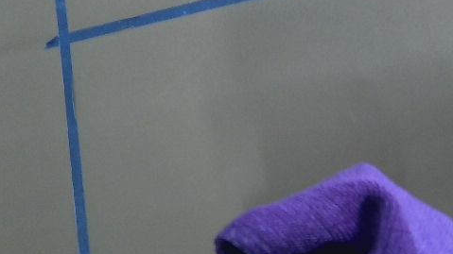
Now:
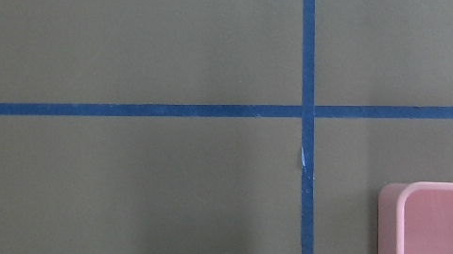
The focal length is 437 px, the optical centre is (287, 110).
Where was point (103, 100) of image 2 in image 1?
out of view
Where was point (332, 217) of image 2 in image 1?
out of view
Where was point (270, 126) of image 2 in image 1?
out of view
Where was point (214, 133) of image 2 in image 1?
out of view
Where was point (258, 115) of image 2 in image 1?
out of view
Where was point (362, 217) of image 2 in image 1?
out of view
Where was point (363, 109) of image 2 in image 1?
out of view
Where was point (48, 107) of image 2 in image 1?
out of view
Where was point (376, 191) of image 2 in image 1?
out of view
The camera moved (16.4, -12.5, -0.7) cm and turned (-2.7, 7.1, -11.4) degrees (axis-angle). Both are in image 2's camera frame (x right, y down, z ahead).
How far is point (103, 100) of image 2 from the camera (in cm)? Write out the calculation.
Match in image 1: out of view, so can't triangulate
Depth by eye: about 36.4 cm
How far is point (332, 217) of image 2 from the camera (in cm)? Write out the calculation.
Match in image 1: out of view, so can't triangulate
Depth by eye: about 35.4 cm
